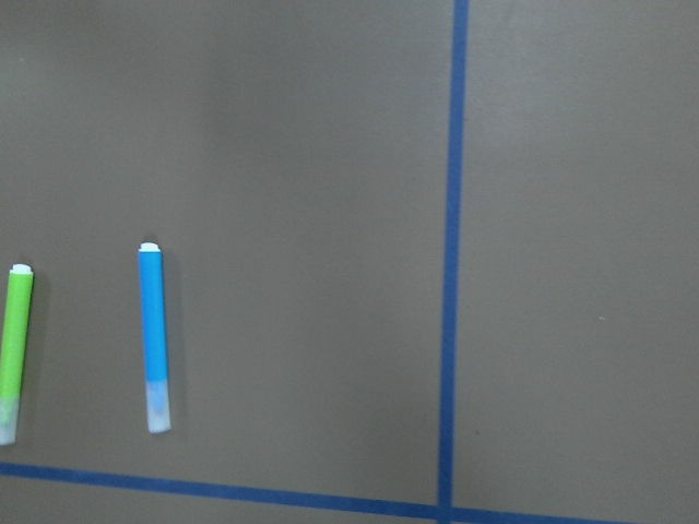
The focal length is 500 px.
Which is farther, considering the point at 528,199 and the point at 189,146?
the point at 189,146

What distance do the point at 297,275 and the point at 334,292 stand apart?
0.029 meters

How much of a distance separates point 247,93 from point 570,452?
0.339 m

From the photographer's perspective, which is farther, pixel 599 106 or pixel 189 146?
pixel 189 146

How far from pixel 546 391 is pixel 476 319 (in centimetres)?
6.7

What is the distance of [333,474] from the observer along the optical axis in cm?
36.0

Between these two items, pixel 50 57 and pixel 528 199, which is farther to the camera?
pixel 50 57

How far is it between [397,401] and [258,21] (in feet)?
0.956

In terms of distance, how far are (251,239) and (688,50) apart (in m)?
0.323

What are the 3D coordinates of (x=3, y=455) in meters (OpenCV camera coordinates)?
(-0.268, 0.152, 0.389)

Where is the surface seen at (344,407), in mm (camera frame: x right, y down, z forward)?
(-4, 105, 359)

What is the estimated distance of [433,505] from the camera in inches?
13.84

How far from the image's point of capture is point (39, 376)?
0.385 meters

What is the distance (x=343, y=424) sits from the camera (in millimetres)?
359

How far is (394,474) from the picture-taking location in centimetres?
35.5

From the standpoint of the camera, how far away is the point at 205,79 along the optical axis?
0.371m

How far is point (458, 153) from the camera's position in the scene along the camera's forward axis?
350 mm

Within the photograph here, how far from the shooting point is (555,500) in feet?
1.123

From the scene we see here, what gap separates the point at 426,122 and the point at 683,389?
0.814 ft

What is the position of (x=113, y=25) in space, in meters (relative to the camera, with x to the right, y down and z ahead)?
(-0.179, -0.177, 0.379)

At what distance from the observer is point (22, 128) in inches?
15.23
